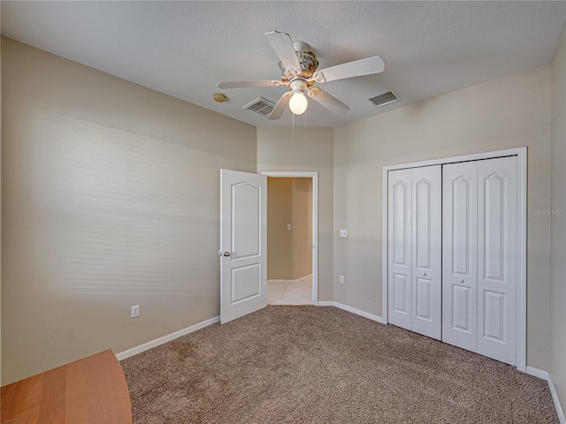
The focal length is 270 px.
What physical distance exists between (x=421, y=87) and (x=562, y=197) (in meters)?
1.52

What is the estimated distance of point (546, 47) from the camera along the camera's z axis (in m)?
2.01

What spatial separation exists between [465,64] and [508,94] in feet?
1.83

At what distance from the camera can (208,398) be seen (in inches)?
78.2

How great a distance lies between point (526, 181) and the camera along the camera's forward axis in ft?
7.55

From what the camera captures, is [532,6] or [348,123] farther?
[348,123]

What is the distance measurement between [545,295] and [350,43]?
2594 millimetres

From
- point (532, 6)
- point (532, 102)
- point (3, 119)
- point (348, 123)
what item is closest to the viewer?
point (532, 6)

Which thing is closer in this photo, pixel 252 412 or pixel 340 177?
pixel 252 412

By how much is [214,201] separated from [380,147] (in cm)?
223

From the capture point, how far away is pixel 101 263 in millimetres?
2400

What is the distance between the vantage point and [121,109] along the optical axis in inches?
100.0

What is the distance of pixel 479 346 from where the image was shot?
2.59 metres

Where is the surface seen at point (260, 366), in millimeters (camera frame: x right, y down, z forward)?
(-204, 1399, 2410)

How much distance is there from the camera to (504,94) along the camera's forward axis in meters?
2.44

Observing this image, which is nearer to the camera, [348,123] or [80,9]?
[80,9]

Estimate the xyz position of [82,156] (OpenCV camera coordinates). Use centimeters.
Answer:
(-172, -48, 229)

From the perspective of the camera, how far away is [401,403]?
1938 millimetres

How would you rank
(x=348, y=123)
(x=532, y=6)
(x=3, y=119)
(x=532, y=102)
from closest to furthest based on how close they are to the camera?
(x=532, y=6), (x=3, y=119), (x=532, y=102), (x=348, y=123)

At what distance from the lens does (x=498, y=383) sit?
2.16m

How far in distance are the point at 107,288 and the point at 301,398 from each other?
1.93m

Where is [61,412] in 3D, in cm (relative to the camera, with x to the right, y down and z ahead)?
(-73, 67, 88)

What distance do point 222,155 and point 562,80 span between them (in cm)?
320
